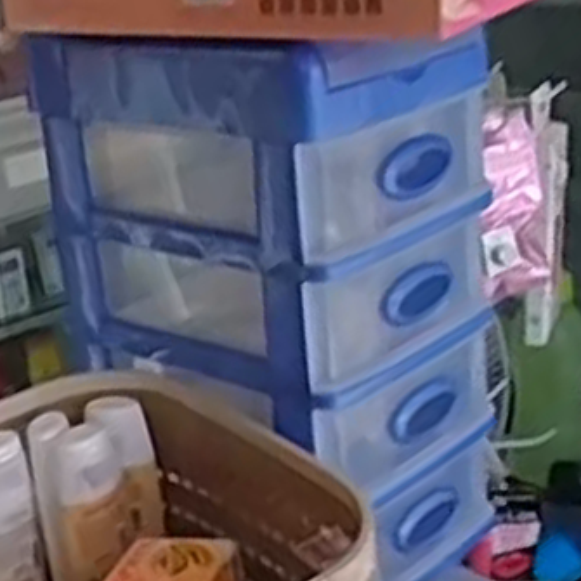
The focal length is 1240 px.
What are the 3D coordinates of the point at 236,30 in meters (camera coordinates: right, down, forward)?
(-0.021, -0.101, 0.488)

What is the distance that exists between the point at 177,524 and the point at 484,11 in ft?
0.93

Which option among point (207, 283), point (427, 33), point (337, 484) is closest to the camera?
point (427, 33)

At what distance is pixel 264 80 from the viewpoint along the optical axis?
49.2 cm

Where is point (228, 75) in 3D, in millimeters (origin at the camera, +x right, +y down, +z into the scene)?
(-26, -87, 506)

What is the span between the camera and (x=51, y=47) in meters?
0.57

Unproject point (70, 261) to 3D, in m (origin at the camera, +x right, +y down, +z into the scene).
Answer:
(-0.111, -0.015, 0.621)

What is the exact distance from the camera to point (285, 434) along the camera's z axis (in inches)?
21.37

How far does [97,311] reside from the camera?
2.039 ft

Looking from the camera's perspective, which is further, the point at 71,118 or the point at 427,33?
the point at 71,118

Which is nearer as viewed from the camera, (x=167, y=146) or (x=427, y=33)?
(x=427, y=33)

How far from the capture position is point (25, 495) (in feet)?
1.89

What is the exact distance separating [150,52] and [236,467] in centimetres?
18.7

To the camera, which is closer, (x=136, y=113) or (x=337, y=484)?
(x=337, y=484)

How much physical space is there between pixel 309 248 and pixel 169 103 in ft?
0.30

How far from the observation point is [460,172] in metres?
0.58

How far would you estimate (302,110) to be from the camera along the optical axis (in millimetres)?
492

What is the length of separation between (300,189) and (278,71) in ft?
0.16

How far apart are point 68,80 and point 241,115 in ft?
0.35

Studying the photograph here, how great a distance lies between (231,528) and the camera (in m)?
0.58

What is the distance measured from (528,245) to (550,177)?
0.148 feet

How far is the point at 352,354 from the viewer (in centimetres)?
64.9

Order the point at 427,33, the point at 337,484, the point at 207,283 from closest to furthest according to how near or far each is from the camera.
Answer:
the point at 427,33
the point at 337,484
the point at 207,283
